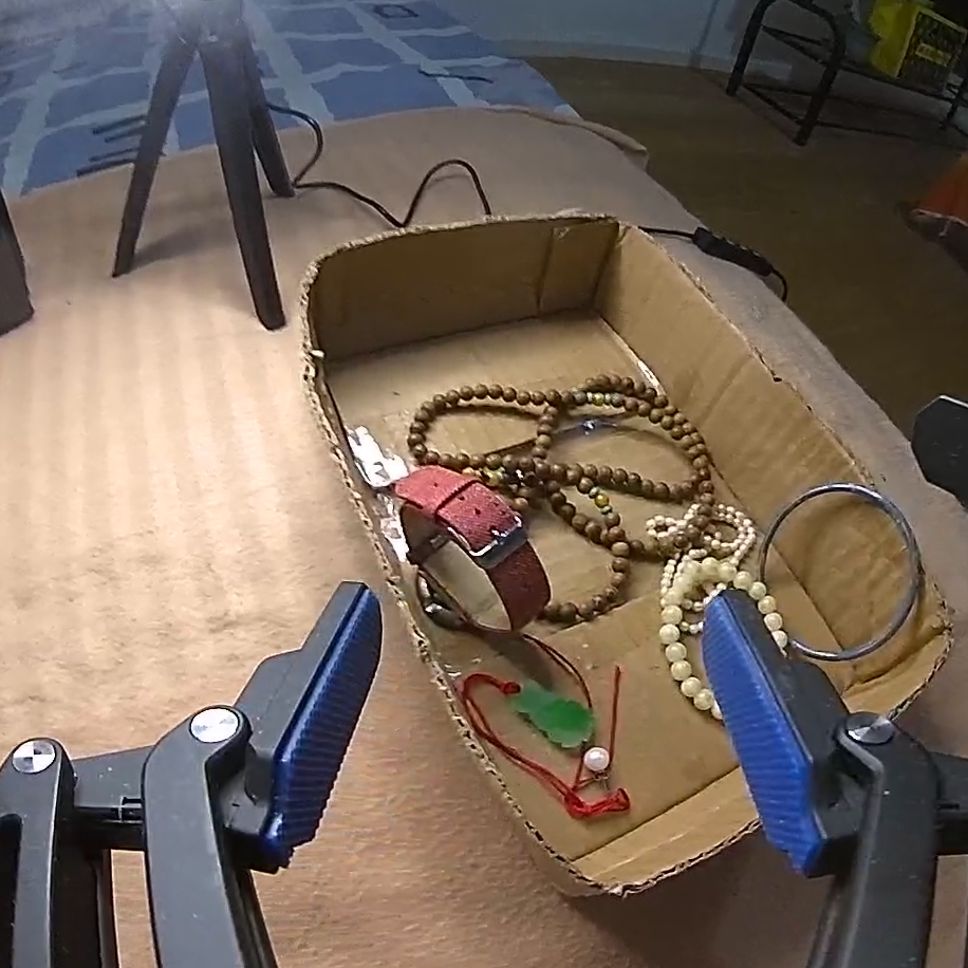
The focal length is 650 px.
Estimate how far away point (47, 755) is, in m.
0.060
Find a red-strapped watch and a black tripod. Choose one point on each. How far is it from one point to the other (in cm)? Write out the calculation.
Red-strapped watch: at (443, 506), depth ≈ 20.1 cm
Black tripod: at (208, 11), depth ≈ 23.7 cm
Gap in the image plane ≈ 26.1 cm
Depth gap = 23.7 - 20.1 = 3.6 cm
Total distance = √(gap in the image plane² + depth gap²) = √(26.1² + 3.6²) = 26.3 cm
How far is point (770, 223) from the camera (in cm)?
121.3
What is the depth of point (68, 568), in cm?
21.5
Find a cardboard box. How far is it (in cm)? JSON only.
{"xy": [514, 301], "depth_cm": 33.6}
